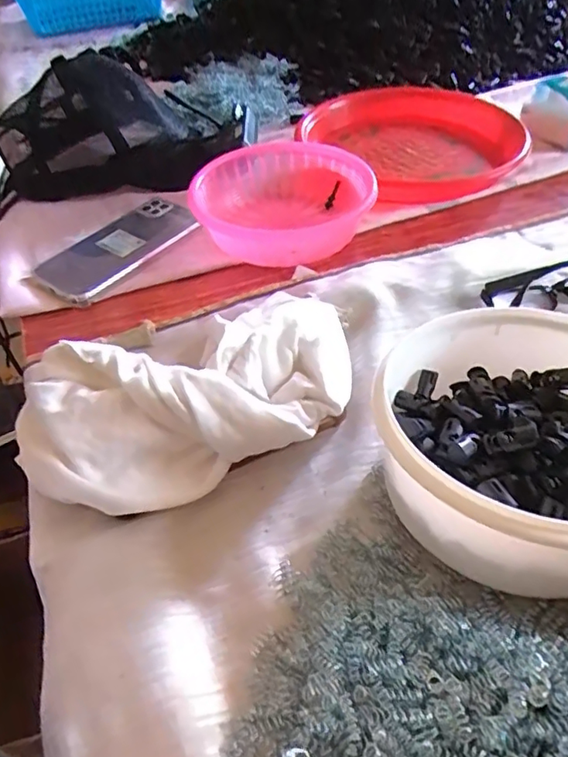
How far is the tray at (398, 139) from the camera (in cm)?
67.6
